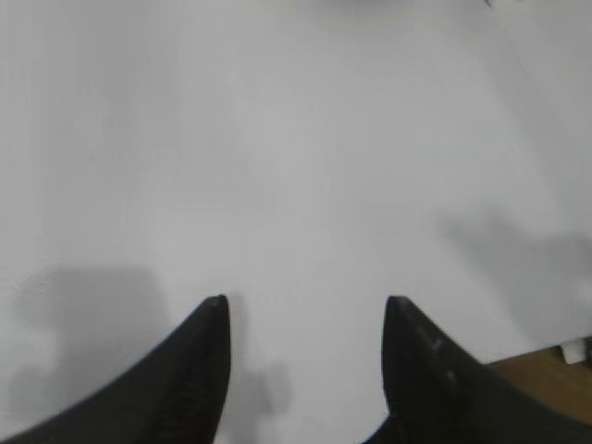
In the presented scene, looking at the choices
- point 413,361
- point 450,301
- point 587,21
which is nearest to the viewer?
point 413,361

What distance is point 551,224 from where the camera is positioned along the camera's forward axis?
0.320 m

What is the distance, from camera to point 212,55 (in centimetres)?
37.0

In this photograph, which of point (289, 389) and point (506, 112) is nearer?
point (289, 389)

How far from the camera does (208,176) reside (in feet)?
1.041

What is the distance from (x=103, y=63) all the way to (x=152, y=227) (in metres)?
0.150

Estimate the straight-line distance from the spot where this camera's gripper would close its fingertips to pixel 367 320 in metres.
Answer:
0.167

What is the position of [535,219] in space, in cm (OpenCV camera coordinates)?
(16.7, 1.0, 32.1)

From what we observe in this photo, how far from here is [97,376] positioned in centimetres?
25.3

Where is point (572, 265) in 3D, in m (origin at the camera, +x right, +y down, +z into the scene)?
(0.184, 0.040, 0.306)

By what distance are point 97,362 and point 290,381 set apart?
108 millimetres

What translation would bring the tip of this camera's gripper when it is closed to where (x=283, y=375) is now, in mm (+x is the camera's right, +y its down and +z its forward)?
(-10, 61, 140)

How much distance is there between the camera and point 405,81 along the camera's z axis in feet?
1.225

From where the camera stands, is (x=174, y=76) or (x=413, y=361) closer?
(x=413, y=361)

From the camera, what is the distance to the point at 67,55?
0.357m

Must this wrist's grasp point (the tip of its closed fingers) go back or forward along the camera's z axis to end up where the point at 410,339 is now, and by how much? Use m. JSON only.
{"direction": "back", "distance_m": 0.026}

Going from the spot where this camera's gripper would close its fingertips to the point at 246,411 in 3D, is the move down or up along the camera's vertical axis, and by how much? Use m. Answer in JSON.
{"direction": "down", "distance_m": 0.077}

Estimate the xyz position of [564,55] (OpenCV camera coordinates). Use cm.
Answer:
(23.5, -13.2, 40.1)

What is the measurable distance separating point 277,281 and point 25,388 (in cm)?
14.9

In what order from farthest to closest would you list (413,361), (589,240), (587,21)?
(587,21), (589,240), (413,361)

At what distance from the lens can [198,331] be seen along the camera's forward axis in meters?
0.096

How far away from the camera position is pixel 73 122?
1.080 ft

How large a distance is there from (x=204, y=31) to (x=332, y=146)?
15.1 cm

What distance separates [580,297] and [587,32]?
26.2 cm

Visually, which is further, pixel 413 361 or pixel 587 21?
pixel 587 21

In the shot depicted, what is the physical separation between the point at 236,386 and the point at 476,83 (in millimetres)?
298

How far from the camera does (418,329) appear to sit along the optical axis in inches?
3.79
